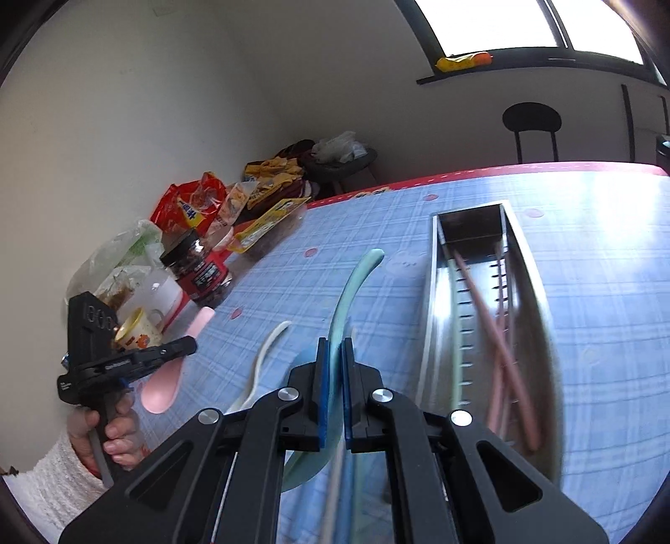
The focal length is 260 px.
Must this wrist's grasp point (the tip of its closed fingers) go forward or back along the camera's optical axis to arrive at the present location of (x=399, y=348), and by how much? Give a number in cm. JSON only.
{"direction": "forward", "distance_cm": 9.0}

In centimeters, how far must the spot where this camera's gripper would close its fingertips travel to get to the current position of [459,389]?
10.9

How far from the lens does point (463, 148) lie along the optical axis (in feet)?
3.081

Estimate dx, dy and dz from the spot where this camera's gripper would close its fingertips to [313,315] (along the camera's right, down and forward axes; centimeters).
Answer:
(-2.6, 0.9, 18.2)

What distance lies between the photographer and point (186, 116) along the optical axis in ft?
2.626

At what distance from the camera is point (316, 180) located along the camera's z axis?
103.0 centimetres

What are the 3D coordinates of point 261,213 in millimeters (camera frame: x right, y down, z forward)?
(-259, -237, 893)

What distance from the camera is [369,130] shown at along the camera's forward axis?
1084 mm

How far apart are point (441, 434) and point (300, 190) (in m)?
0.947

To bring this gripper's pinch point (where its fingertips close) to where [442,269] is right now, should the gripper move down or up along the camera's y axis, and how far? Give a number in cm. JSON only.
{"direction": "up", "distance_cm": 4.6}

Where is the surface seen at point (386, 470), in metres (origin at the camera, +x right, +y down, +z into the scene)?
(0.037, 0.134, 0.141)

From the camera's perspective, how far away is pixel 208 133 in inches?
35.47

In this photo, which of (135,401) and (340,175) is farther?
(340,175)

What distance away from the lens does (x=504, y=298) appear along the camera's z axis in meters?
0.198

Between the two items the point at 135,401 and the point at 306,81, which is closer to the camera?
the point at 135,401

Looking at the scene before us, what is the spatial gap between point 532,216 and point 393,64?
101.7cm

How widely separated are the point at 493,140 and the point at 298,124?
0.990 metres

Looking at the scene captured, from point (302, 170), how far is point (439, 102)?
2.238 ft

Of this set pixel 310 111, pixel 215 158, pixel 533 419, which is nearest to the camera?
pixel 533 419

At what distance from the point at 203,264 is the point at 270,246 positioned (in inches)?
5.93

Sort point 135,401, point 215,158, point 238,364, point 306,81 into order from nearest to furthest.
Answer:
point 238,364 → point 135,401 → point 215,158 → point 306,81

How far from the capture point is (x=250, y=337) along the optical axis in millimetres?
332

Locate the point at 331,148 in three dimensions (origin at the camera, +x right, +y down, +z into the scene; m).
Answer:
(-0.008, -0.558, 1.012)

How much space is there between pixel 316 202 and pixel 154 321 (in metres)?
0.479

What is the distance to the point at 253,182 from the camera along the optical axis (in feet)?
3.220

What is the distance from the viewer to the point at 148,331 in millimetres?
416

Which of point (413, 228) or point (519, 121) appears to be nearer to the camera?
point (413, 228)
